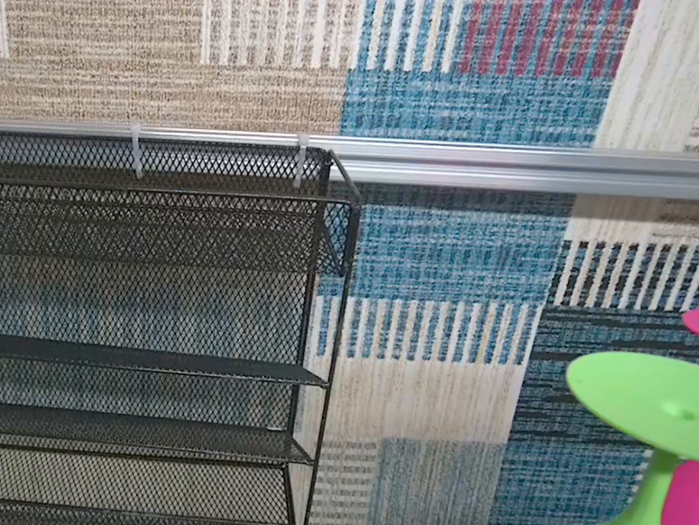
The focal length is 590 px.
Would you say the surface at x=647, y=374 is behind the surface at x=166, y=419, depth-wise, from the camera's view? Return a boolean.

False

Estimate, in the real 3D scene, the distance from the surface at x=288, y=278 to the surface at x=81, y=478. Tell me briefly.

About 28 centimetres apart.

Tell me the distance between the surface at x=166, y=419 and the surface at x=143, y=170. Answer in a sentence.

My estimate is 23 centimetres.

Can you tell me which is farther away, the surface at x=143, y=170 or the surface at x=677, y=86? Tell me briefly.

Looks like the surface at x=677, y=86.

